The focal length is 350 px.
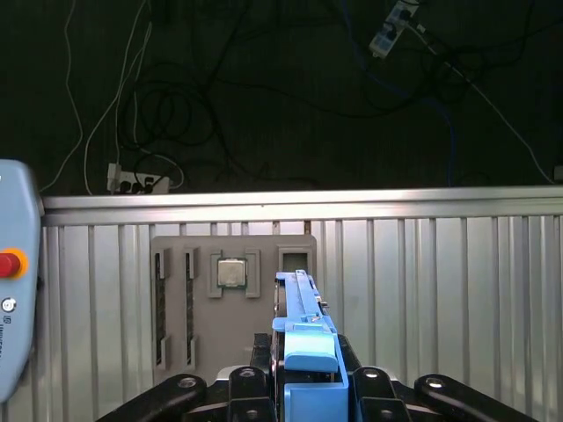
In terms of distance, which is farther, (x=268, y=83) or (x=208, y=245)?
(x=268, y=83)

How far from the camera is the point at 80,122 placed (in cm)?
128.3

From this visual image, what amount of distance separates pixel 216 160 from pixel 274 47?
0.467 meters

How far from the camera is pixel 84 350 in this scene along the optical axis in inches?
17.42

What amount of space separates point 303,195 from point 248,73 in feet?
3.206

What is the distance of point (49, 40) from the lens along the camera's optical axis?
128.8 centimetres

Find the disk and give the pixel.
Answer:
(303, 321)

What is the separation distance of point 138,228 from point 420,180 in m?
1.092

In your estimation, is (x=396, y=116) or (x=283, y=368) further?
(x=396, y=116)

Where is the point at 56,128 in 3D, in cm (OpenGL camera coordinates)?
(-83.9, 32.4, -128.5)

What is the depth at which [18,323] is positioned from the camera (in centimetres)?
41.1

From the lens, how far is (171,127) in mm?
1276

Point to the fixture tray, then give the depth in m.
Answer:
[230, 334], 0.434 m

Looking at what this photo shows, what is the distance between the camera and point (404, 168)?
127.4 centimetres

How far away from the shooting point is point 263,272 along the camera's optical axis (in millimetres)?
432

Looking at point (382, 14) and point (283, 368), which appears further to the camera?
point (382, 14)

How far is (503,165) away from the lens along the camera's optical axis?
127.3 centimetres

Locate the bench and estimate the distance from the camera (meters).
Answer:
[441, 290], 0.439 meters

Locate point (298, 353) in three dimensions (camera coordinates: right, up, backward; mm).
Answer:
(6, -48, -120)

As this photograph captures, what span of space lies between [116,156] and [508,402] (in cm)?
131.2
